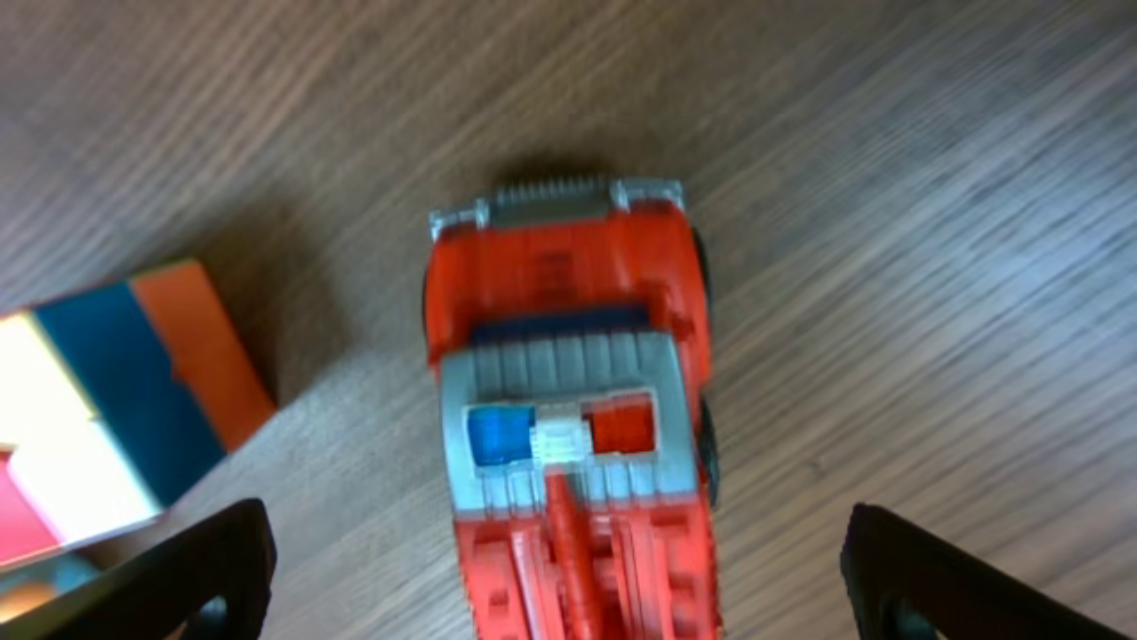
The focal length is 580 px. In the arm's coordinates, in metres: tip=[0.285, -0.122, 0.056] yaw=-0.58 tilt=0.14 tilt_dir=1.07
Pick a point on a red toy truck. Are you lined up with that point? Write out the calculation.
Red toy truck: pixel (565, 301)
Going straight down, the gripper lands at: (562, 529)
Offset right in the image ≈ 0.001 m
Offset up in the image ≈ 0.034 m
Image right, in the arm's axes = (cos(yaw), sin(yaw)) = (cos(-0.58), sin(-0.58)) = (0.836, -0.548)
Image up, in the arm's axes = (-sin(yaw), cos(yaw)) = (0.548, 0.836)
Move = offset right * image right + offset up * image up = 0.001 * (0.836, -0.548) + 0.034 * (0.548, 0.836) = (0.019, 0.028) m
Target = tip + move = (0.285, -0.122) + (0.019, 0.028) = (0.304, -0.094) m
Distance to move = sqrt(0.019^2 + 0.028^2) = 0.034 m
Lined up (within 0.02 m)? 0.034 >= 0.02, so no
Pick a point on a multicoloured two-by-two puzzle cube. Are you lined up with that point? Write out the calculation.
Multicoloured two-by-two puzzle cube: pixel (135, 399)
Going straight down, the gripper lands at: (562, 529)
Offset right in the image ≈ -0.093 m
Offset up in the image ≈ 0.009 m
Image right, in the arm's axes = (cos(yaw), sin(yaw)) = (cos(-0.58), sin(-0.58)) = (0.836, -0.548)
Image up, in the arm's axes = (-sin(yaw), cos(yaw)) = (0.548, 0.836)
Move = offset right * image right + offset up * image up = -0.093 * (0.836, -0.548) + 0.009 * (0.548, 0.836) = (-0.073, 0.058) m
Target = tip + move = (0.285, -0.122) + (-0.073, 0.058) = (0.212, -0.064) m
Distance to move = sqrt((-0.073)^2 + 0.058^2) = 0.093 m
Lined up (within 0.02 m)? 0.093 >= 0.02, so no
